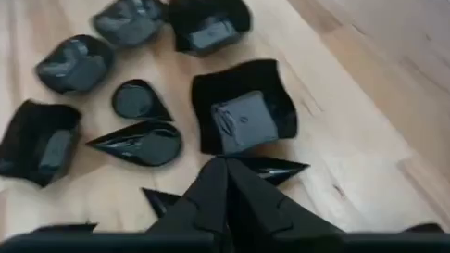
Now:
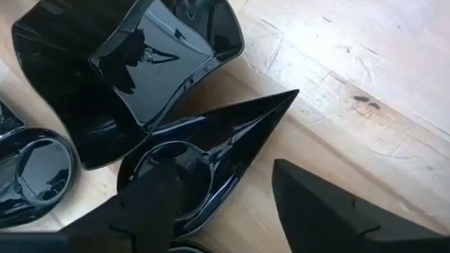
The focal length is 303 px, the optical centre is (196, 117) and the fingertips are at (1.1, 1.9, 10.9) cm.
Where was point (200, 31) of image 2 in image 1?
[276, 122]
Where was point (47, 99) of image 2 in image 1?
[197, 114]
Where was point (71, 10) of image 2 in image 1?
[221, 82]
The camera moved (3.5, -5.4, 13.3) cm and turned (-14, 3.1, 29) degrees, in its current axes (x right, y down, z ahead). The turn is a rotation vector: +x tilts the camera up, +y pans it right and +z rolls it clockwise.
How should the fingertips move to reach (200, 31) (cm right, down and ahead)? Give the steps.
Match in image 1: (276, 122)
Lens distortion: small
Corrected for the turn = (276, 122) rotated by (14, -3.1, -29) degrees = (236, 13)
Shift in x = 236 − 200 = 36 px
Pixels from centre = 236 − 196 = 40 px
Depth = (focal length × move right − pixels from centre × move ahead) ÷ shift = (303 × 3.5 − 40 × 13.3) ÷ 36 = (1060.5 − 532) ÷ 36 = 528.5 ÷ 36 = 14.7 cm
Right of the camera = (x − centre x) × depth ÷ focal length = (200 − 196) × 14.7 ÷ 303 = 0.2 cm
Down from the camera = (y − centre y) × depth ÷ focal length = (31 − 117) × 14.7 ÷ 303 = -4.2 cm
From the fingertips = (right, down, depth) − fingertips = (0.2, -4.2, 14.7) − (1.1, 1.9, 10.9) = (-0.9, -6.1, 3.8) cm
Between the fingers? no
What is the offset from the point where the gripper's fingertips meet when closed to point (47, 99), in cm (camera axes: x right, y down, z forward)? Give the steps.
Match in image 1: (197, 114)
Lens distortion: small
Corrected for the turn = (197, 114) rotated by (14, -3.1, -29) degrees = (161, 45)
Shift in x = 161 − 47 = 114 px
Pixels from centre = 161 − 196 = -35 px
Depth = (focal length × move right − pixels from centre × move ahead) ÷ shift = (303 × 3.5 − (-35) × 13.3) ÷ 114 = (1060.5 − (-465.5)) ÷ 114 = 1526 ÷ 114 = 13.4 cm
Right of the camera = (x − centre x) × depth ÷ focal length = (47 − 196) × 13.4 ÷ 303 = -6.6 cm
Down from the camera = (y − centre y) × depth ÷ focal length = (99 − 117) × 13.4 ÷ 303 = -0.8 cm
From the fingertips = (right, down, depth) − fingertips = (-6.6, -0.8, 13.4) − (1.1, 1.9, 10.9) = (-7.7, -2.7, 2.5) cm
Between the fingers? no
